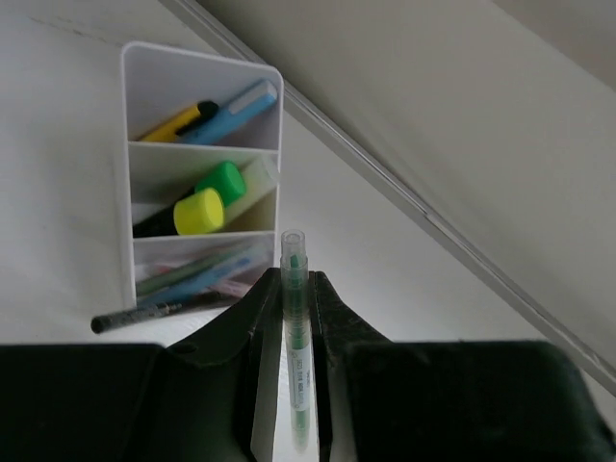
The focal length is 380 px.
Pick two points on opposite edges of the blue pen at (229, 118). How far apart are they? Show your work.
Real size: about 1.8 cm
Endpoints: (222, 108), (236, 129)
Apparent size = sqrt((236 - 222)^2 + (129 - 108)^2) = 25 px
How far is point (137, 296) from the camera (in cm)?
24.8
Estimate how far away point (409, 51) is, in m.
0.345
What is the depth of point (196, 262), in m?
0.265
